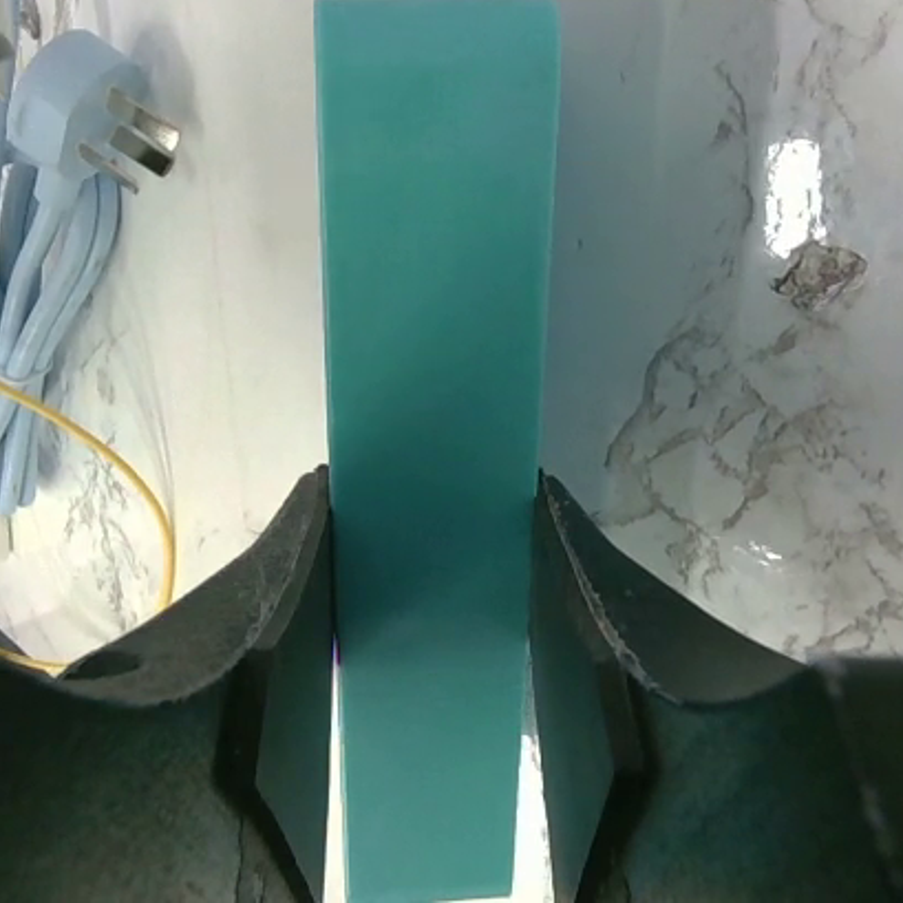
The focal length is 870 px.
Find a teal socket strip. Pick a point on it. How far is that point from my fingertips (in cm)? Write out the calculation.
Where the fingertips would meet: pixel (440, 495), depth ~ 14.9 cm
Teal socket strip: pixel (438, 85), depth ~ 10.9 cm
Ahead = object depth - fingertip depth = 10.9 - 14.9 = -4.0 cm
Right of the fingertips ~ 0.0 cm
Down from the fingertips ~ -5.7 cm
Total distance = sqrt(ahead**2 + right**2 + down**2) = sqrt((-4.0)**2 + 0.0**2 + (-5.7)**2) = 7.0 cm
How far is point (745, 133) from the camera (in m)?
0.129
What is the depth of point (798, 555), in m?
0.138
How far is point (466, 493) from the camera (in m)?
0.129
